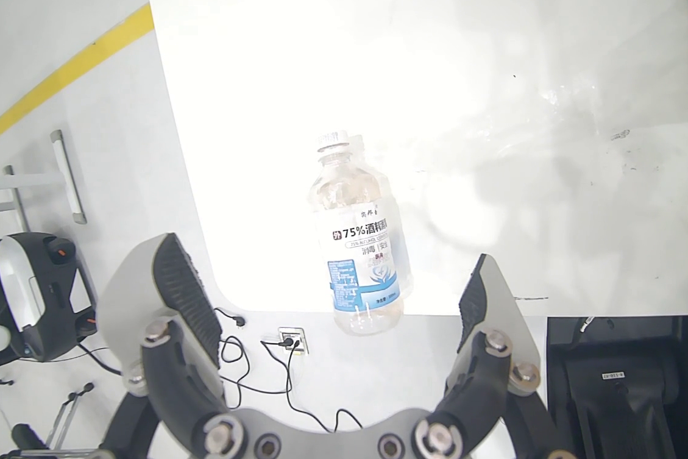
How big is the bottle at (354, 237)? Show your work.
Actual size ≈ 17.6 cm
Edges: (332, 133), (375, 333)
Size in pixels = √((375 - 332)² + (333 - 133)²) = 205 px
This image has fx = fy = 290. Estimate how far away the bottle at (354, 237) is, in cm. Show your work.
Depth = focal length · actual size / size in pixels = 290 · 17.6 / 205 = 24.9 cm
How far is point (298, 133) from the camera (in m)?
0.297
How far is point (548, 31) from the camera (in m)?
0.205
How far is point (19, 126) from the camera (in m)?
1.541
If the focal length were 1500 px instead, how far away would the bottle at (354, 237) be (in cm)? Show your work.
Depth = focal length · actual size / size in pixels = 1500 · 17.6 / 205 = 128.8 cm
